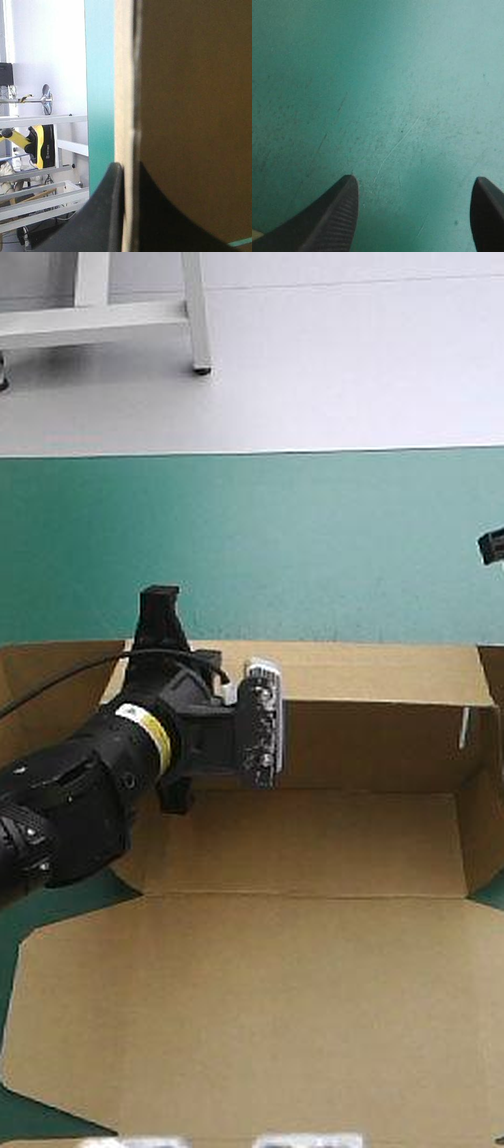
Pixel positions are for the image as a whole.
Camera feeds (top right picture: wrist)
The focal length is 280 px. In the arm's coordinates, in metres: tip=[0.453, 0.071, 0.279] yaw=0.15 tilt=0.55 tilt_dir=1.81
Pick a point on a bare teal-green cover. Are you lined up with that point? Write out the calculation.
Bare teal-green cover: pixel (429, 85)
Where the gripper would land: (420, 183)
Gap right in the picture ≈ 0.009 m
Gap up in the picture ≈ 0.113 m
Picture right, in the arm's axes = (cos(yaw), sin(yaw)) = (cos(0.15), sin(0.15)) = (0.989, 0.149)
Picture up, in the arm's axes = (-sin(yaw), cos(yaw)) = (-0.149, 0.989)
Move = gap right × picture right + gap up × picture up = 0.009 × (0.989, 0.149) + 0.113 × (-0.149, 0.989) = (-0.008, 0.113) m
Target = tip + move = (0.453, 0.071) + (-0.008, 0.113) = (0.445, 0.184) m
Distance to move = √((-0.008)² + 0.113²) = 0.113 m
Lined up (within 0.02 m)? 0.113 ≥ 0.02, so no
